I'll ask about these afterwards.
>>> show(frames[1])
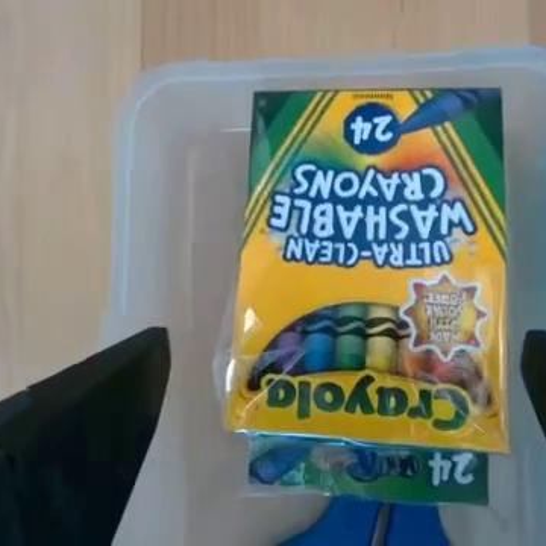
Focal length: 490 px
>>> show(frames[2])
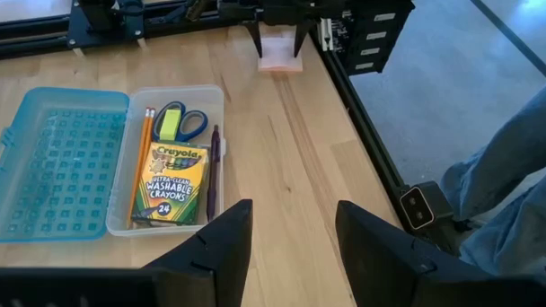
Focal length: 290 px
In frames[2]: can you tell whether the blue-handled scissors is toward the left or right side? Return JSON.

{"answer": "left"}

